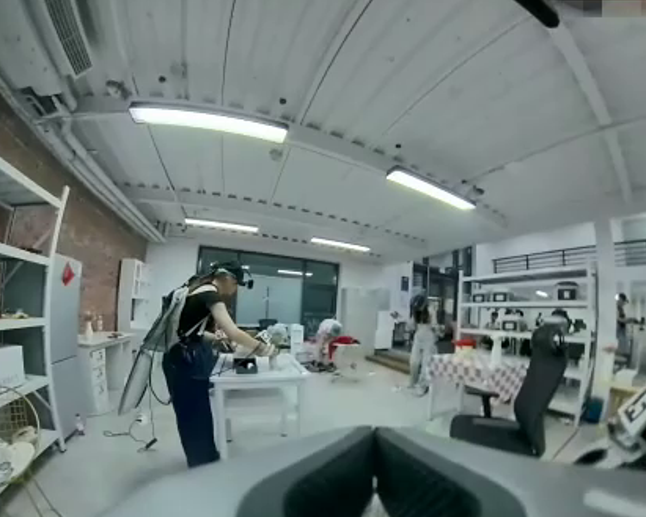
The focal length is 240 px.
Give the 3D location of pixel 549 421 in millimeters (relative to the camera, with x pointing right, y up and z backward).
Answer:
(2458, -1702, -1451)

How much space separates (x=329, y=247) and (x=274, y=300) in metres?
1.590

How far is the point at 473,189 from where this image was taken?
2122mm

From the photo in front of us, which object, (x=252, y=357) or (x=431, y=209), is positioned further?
(x=431, y=209)

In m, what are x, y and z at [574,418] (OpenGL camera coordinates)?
(2.748, -1.649, -1.304)

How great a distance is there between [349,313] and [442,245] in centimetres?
248.7

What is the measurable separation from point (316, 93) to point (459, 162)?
5.263ft

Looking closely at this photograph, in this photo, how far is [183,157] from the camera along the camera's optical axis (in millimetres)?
2670

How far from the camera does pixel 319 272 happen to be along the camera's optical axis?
16.220ft

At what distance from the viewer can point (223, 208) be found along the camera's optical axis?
145.60 inches

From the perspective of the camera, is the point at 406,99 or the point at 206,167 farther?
the point at 206,167

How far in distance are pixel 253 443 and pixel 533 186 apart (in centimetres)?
410.9

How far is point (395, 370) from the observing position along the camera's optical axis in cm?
416.4

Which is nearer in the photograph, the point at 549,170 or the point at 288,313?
the point at 549,170

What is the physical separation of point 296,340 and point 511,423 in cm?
441.0

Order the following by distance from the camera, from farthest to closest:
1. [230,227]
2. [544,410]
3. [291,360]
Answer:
1. [230,227]
2. [291,360]
3. [544,410]

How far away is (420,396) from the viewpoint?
2752 millimetres

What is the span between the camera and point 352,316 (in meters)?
4.877

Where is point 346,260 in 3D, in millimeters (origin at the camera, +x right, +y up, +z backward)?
(482, -25, -4922)

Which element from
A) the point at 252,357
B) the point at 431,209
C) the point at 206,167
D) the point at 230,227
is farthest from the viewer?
the point at 230,227

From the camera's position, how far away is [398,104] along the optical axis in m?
1.785

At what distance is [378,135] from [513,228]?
2.863 meters

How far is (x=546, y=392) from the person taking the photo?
733mm
